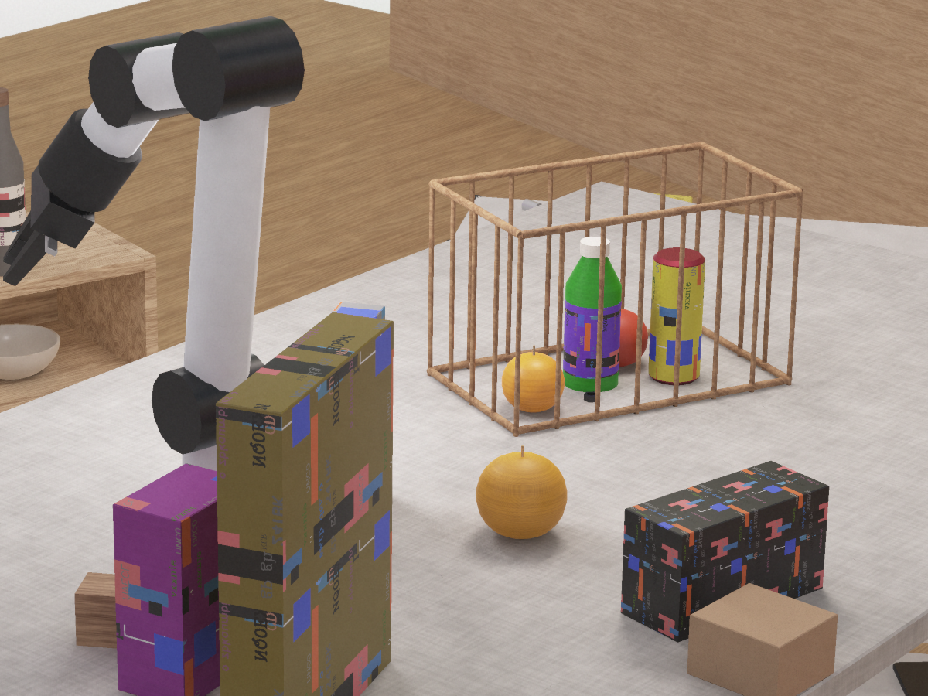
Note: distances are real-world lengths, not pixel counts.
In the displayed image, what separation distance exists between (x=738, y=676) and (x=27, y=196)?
175.90 inches

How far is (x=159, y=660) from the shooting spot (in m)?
2.22

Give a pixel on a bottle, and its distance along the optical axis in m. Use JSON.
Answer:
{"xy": [587, 321], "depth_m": 2.858}

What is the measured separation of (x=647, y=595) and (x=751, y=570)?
0.302 feet

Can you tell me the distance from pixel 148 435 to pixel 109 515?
0.19m

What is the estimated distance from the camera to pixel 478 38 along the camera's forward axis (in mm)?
7250

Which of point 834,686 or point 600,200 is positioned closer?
point 834,686

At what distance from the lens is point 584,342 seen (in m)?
2.87

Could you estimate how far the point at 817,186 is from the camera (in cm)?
627.2

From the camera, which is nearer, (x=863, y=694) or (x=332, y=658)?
(x=332, y=658)

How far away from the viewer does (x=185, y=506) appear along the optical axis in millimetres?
2198

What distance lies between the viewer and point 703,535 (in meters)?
2.33

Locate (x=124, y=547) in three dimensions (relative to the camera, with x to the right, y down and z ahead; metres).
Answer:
(-0.265, 0.155, 2.207)

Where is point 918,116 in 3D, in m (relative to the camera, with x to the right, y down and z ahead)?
(0.956, -0.487, 5.964)

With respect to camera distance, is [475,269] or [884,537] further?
[475,269]

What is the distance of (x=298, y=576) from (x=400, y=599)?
0.34 metres

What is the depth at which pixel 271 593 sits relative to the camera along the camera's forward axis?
207.6 centimetres

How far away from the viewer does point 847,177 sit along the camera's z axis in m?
6.18
